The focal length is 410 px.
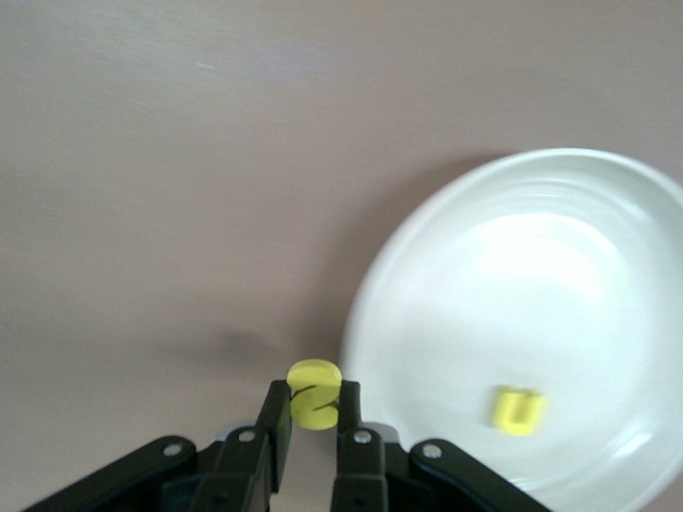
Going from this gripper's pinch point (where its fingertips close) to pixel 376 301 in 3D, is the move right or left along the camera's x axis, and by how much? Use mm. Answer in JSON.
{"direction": "right", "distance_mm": 25}

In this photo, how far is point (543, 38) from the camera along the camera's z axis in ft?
0.64

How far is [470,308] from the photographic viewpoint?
20.5cm

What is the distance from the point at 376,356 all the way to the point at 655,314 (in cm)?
15.5

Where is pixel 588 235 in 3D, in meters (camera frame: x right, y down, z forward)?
(0.124, -0.011, 0.208)

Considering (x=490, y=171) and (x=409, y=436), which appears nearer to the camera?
(x=490, y=171)

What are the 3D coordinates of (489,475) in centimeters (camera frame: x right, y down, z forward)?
(3.5, 5.3, 10.0)

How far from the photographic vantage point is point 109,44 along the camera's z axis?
6.67 inches

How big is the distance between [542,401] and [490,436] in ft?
0.11

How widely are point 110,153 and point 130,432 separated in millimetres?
130

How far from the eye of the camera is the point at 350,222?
0.638ft

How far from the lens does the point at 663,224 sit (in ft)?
0.67

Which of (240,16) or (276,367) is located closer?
(240,16)

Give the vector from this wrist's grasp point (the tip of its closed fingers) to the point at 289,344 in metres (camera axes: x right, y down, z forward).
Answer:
(-0.015, -0.018, 0.035)

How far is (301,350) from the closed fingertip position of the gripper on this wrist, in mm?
41

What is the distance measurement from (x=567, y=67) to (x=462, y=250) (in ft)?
0.34

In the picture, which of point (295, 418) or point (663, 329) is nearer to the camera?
point (295, 418)

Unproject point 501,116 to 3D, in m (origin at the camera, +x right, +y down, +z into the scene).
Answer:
(0.076, -0.068, 0.198)

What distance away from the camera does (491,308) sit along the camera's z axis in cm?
20.7

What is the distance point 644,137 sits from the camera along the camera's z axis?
0.21m

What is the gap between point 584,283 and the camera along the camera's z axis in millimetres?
213

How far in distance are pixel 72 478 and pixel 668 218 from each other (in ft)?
1.03

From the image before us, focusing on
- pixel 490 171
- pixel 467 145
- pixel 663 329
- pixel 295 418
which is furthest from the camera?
pixel 663 329

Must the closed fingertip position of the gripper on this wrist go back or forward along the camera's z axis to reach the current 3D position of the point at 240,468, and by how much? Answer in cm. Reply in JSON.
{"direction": "back", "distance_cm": 6.4}

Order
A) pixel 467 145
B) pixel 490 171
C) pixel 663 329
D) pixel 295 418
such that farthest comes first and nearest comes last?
pixel 663 329 > pixel 467 145 > pixel 490 171 > pixel 295 418

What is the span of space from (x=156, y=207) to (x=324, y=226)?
7.5 centimetres

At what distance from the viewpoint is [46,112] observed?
0.17 m
